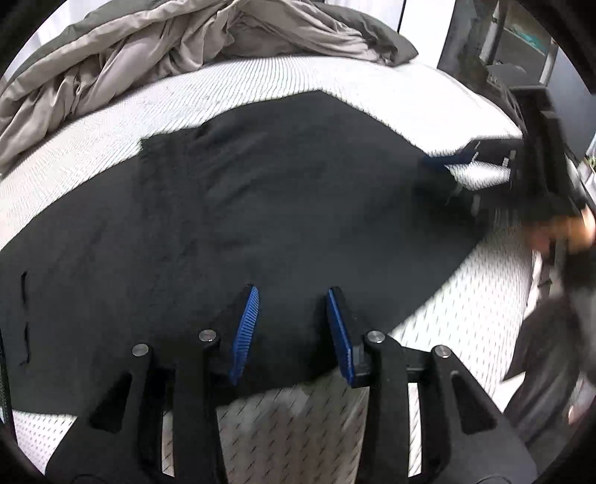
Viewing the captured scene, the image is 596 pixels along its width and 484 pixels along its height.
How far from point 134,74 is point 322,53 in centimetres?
60.0

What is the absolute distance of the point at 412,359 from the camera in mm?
65

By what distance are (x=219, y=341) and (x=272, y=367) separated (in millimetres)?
59

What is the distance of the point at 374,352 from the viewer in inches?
2.75

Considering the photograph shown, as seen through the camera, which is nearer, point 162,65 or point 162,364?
point 162,364

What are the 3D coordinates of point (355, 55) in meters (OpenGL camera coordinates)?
(0.218, 0.640, -0.601)

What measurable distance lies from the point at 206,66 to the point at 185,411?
2.463ft

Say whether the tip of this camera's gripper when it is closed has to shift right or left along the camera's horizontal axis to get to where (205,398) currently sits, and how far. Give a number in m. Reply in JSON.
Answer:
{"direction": "left", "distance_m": 0.024}

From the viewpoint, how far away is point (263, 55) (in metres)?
0.565

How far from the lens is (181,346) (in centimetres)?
6.8

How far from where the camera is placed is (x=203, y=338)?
0.074 meters

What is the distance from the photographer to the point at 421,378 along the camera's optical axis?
6.3 centimetres

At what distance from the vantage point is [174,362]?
6.1 cm

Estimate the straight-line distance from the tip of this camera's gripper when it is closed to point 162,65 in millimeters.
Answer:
658

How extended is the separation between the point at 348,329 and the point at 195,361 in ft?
0.190

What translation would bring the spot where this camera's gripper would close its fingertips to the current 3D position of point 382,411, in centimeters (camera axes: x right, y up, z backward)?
(2.4, -1.2, 8.6)

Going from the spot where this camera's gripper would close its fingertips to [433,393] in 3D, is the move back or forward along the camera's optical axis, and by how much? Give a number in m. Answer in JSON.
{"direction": "back", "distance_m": 0.079}

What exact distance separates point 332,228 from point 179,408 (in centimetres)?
15.0

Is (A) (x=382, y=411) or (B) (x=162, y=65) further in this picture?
(B) (x=162, y=65)

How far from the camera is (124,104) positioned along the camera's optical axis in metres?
0.371

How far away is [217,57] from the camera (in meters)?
0.505

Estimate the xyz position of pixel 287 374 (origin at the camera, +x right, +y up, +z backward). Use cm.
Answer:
(-0.3, -8.0, -11.6)

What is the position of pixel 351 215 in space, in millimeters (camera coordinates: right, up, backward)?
(46, 17, -177)

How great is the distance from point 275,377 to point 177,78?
0.672 metres
